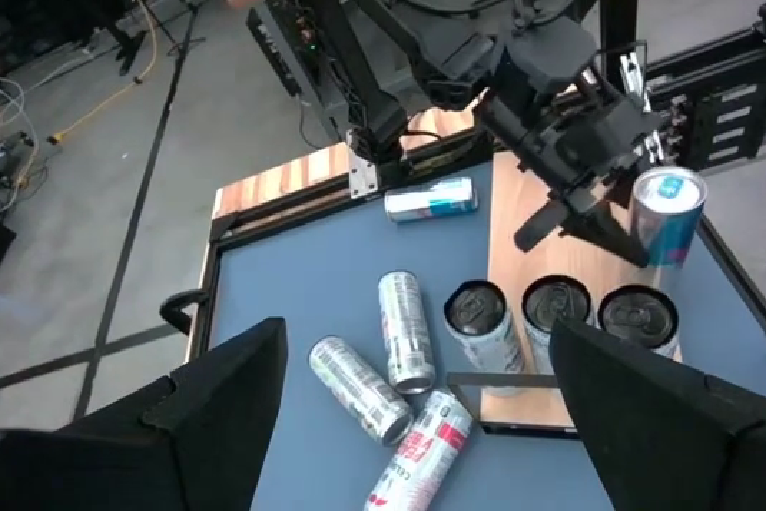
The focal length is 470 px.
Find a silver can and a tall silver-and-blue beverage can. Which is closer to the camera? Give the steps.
Silver can: pixel (411, 368), depth ≈ 55.1 cm
Tall silver-and-blue beverage can: pixel (669, 188), depth ≈ 40.2 cm
Comparison: 40.2 < 55.1
Answer: tall silver-and-blue beverage can
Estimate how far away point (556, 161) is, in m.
0.42
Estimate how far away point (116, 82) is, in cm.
395.3
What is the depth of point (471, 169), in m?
0.77
